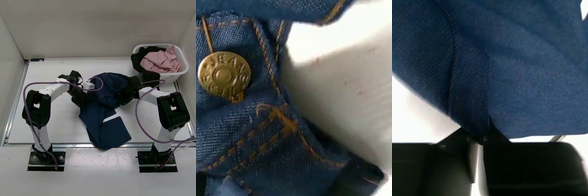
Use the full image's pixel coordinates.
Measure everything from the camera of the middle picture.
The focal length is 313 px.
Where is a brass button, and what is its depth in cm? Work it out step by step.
Location: (223, 75)
Edges: (199, 65), (248, 82)
Apparent span = √((248 − 199)² + (82 − 65)²) = 52 px
Physical span ≈ 2.0 cm
Depth = focal length × physical span ÷ apparent span = 313 × 2.0 ÷ 52 = 12.0 cm
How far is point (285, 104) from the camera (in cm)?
12.3
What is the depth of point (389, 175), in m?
0.137
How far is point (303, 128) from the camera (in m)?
0.126
